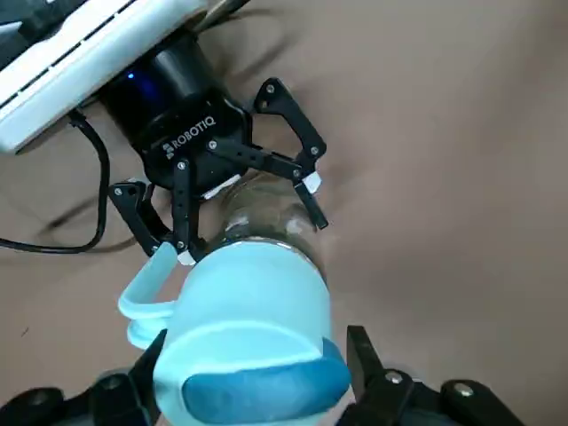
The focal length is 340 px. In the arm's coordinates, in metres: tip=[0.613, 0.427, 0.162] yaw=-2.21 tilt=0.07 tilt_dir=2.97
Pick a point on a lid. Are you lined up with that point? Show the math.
Lid: pixel (243, 343)
Going straight down, the gripper lands at: (266, 334)
Error right in the picture ~ -0.006 m
Error up in the picture ~ 0.024 m, ignoring height (the point only appears below the landing spot because of the viewpoint)
Picture right, in the arm's axes = (cos(yaw), sin(yaw)) = (cos(-2.21), sin(-2.21)) = (-0.597, -0.803)
Picture up, in the arm's axes = (-sin(yaw), cos(yaw)) = (0.803, -0.597)
Move = error right * picture right + error up * picture up = -0.006 * (-0.597, -0.803) + 0.024 * (0.803, -0.597) = (0.023, -0.010) m
New position = tip + move = (0.613, 0.427) + (0.023, -0.010) = (0.636, 0.417) m
Length of the move = sqrt(0.023**2 + (-0.010)**2) = 0.025 m
Lined up (within 0.02 m)? 0.025 >= 0.02, so no
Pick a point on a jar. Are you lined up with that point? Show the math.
Jar: pixel (272, 217)
Going straight down, the gripper lands at: (266, 334)
Error right in the picture ~ 0.002 m
Error up in the picture ~ 0.045 m
Picture right, in the arm's axes = (cos(yaw), sin(yaw)) = (cos(-2.21), sin(-2.21)) = (-0.597, -0.803)
Picture up, in the arm's axes = (-sin(yaw), cos(yaw)) = (0.803, -0.597)
Move = error right * picture right + error up * picture up = 0.002 * (-0.597, -0.803) + 0.045 * (0.803, -0.597) = (0.035, -0.028) m
New position = tip + move = (0.613, 0.427) + (0.035, -0.028) = (0.648, 0.399) m
Length of the move = sqrt(0.035**2 + (-0.028)**2) = 0.045 m
Lined up (within 0.02 m)? 0.045 >= 0.02, so no
